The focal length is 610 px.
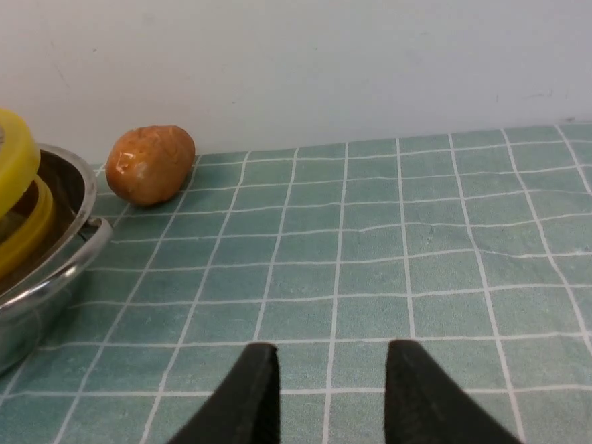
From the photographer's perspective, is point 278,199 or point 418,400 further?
point 278,199

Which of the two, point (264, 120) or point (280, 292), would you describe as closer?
point (280, 292)

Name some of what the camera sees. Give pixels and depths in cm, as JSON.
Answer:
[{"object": "pot", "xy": [35, 291], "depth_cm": 31.9}]

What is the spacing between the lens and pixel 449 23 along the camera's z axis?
483mm

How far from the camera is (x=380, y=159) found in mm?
517

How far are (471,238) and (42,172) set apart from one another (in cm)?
31.0

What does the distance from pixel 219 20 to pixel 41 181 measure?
20.1 centimetres

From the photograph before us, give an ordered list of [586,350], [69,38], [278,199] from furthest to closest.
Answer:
[69,38] > [278,199] > [586,350]

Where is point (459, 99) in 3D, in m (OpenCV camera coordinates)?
(0.140, -0.105, 0.518)

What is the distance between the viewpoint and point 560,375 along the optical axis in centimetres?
29.3

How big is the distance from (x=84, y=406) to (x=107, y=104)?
321 mm

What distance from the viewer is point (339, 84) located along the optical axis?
0.527 m

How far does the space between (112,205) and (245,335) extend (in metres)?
0.230

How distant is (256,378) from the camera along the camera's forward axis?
0.098 metres

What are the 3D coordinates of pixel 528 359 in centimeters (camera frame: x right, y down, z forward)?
(11.7, 7.0, 30.4)

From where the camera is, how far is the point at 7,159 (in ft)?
1.185

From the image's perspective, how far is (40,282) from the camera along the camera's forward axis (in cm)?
32.5

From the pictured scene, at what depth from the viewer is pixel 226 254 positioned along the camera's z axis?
0.439m
